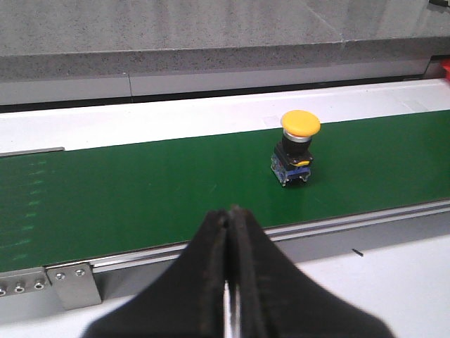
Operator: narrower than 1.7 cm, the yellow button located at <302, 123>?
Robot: No.
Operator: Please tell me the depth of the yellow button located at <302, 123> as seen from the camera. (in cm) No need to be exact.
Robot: 33 cm.
